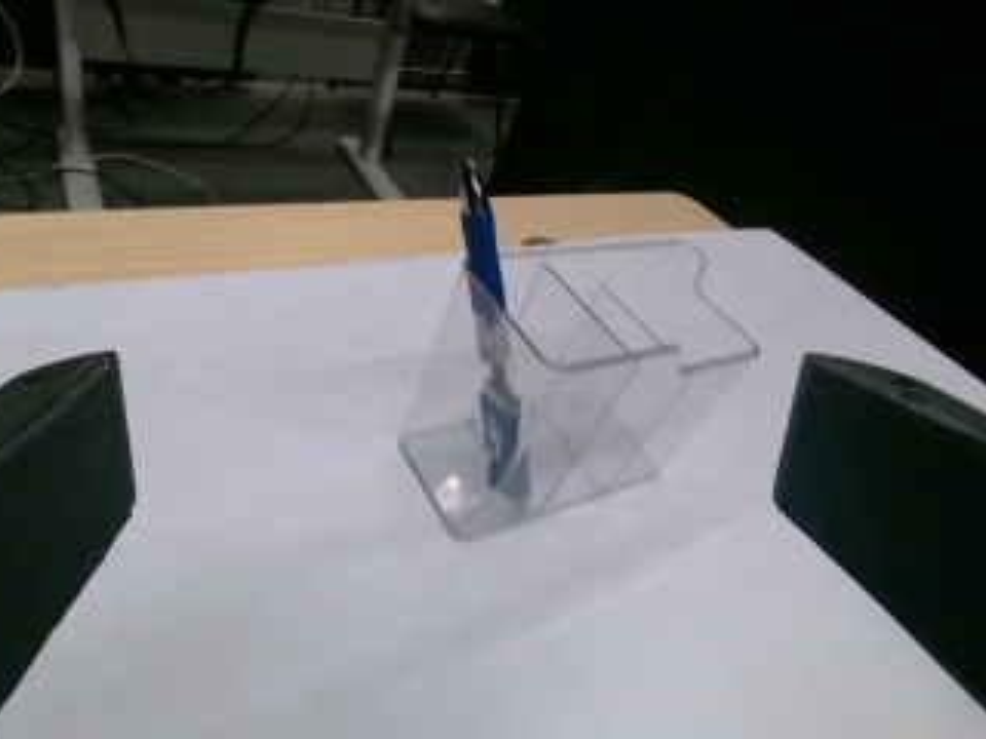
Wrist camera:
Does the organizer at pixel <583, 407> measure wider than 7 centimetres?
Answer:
yep
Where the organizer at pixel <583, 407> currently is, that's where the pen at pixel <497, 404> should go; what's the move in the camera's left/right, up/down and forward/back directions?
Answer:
right 3.2 centimetres, down 0.1 centimetres, forward 0.2 centimetres
